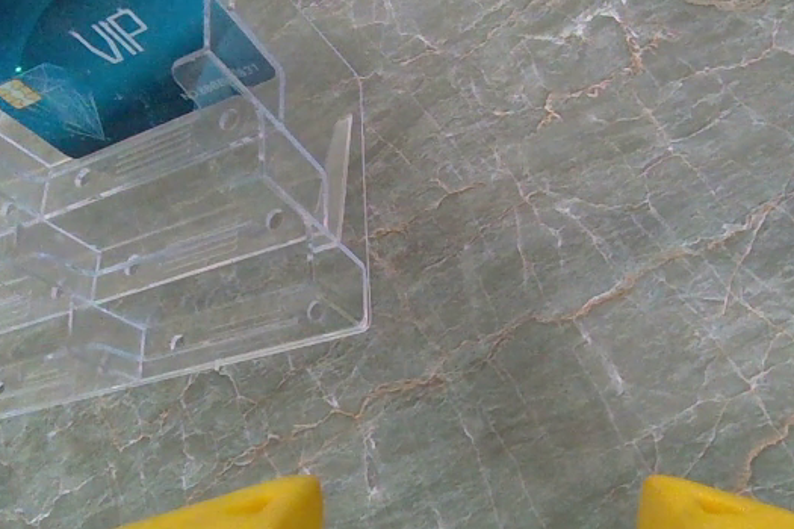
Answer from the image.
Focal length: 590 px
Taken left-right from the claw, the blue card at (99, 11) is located 10 centimetres to the left.
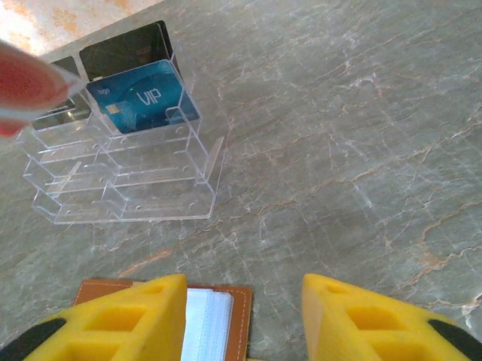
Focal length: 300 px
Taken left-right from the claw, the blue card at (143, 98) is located 8 centimetres to the left.
